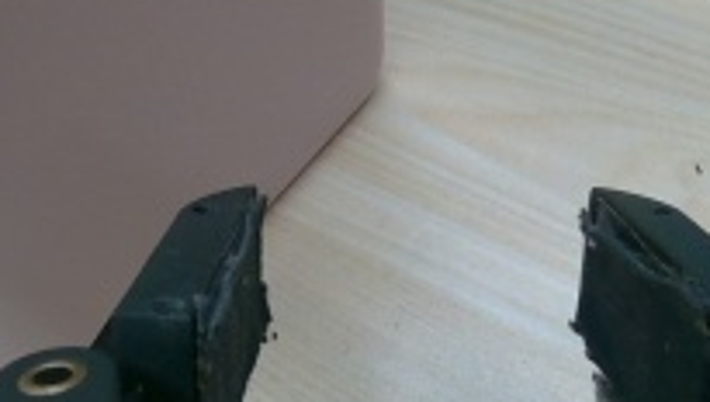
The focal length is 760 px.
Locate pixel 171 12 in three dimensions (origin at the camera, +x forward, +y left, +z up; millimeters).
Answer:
(130, 32, 33)

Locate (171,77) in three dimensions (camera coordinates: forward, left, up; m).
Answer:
(0.141, 0.034, 0.023)

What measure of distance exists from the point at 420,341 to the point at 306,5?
0.278ft

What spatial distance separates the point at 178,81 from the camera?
14.5 cm

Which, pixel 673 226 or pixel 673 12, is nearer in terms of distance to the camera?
pixel 673 226

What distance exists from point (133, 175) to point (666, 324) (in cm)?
10.2

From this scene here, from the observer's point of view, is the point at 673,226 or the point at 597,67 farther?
the point at 597,67

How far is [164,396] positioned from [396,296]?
0.388 feet

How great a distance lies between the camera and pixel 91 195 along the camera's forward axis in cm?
13.2

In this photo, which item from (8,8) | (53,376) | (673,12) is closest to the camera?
(53,376)

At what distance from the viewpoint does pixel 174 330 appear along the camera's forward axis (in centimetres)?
7.1

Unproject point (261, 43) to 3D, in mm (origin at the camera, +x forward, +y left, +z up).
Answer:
(170, 21, 36)

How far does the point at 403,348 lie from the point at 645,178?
0.084 metres

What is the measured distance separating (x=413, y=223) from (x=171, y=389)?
134mm

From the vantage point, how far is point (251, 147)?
0.601ft

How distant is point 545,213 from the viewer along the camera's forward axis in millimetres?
201

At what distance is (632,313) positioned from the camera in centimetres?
8.4

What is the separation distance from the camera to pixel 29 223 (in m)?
0.118

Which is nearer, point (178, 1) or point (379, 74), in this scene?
point (178, 1)

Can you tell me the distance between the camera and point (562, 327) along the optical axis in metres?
0.179

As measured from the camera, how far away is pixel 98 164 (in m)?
0.130

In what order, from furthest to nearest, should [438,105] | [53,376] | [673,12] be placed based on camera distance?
[673,12] > [438,105] > [53,376]

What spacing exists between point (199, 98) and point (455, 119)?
92 mm
